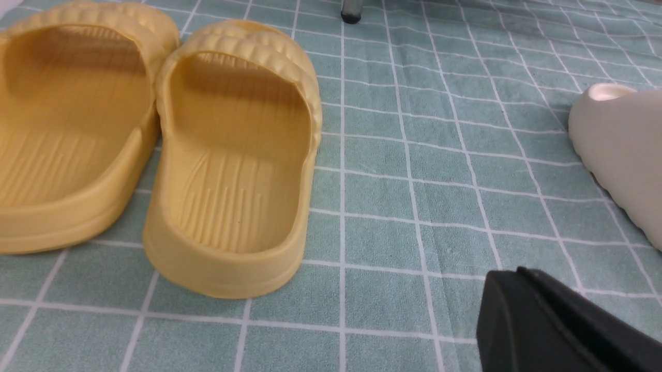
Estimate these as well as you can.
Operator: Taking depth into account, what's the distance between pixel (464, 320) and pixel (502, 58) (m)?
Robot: 0.330 meters
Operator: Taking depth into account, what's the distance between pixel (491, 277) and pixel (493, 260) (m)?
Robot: 0.182 meters
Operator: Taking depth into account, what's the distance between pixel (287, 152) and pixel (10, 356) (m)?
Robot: 0.180 meters
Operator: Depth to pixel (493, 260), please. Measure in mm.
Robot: 283 millimeters
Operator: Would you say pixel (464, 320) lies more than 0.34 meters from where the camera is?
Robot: no
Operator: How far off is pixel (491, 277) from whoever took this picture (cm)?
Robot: 11.2 centimeters
